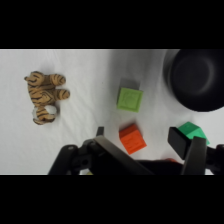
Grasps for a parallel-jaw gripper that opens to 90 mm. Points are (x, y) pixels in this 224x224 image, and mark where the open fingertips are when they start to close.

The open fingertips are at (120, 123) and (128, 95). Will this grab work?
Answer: No

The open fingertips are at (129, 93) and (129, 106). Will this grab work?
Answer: No

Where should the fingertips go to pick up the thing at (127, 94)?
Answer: [[114, 96], [142, 101]]

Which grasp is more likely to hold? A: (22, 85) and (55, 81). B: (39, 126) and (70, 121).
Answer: A

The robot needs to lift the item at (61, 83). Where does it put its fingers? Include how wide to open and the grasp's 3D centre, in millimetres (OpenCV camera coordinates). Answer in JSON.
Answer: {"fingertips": [[30, 103], [64, 100]], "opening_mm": 90, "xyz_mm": [-168, -30, 312]}

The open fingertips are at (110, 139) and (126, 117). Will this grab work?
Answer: No

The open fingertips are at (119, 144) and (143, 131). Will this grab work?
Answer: Yes

